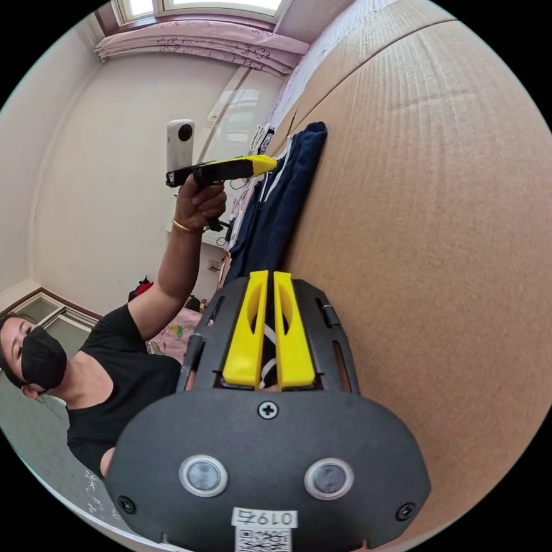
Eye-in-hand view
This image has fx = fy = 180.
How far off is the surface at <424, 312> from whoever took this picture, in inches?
About 3.2 in from the camera.

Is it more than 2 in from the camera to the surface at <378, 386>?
Yep.

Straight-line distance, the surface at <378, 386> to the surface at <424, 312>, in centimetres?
My estimate is 5.5 cm.

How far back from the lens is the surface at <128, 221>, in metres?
It's 1.708 m away.

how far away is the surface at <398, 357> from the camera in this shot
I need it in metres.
The surface at <398, 357> sits about 0.087 m away.

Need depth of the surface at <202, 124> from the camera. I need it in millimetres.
I'd say 1533 mm.

